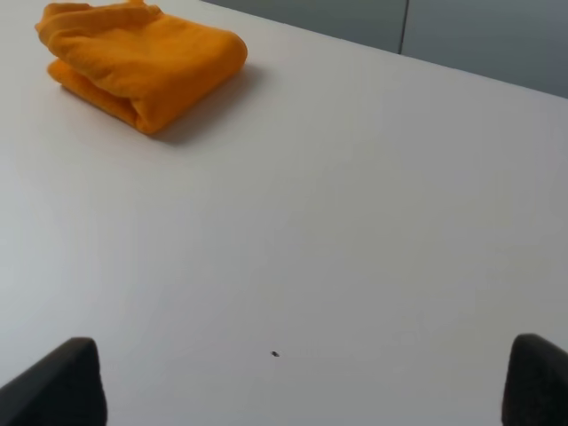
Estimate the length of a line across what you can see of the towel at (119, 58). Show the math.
Physical size ≈ 18.9 cm
Edge pixels: (35, 28), (211, 91)
Size in the image = √((211 - 35)² + (91 - 28)²) = 187 px
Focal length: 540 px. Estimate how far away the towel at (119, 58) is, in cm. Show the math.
Depth = focal length · physical size / size in the image = 540 · 18.9 / 187 = 54.6 cm
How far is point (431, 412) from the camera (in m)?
0.371
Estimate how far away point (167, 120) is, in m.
0.554
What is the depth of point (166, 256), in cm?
44.5
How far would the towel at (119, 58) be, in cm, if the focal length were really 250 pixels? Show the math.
Depth = focal length · physical size / size in the image = 250 · 18.9 / 187 = 25.3 cm
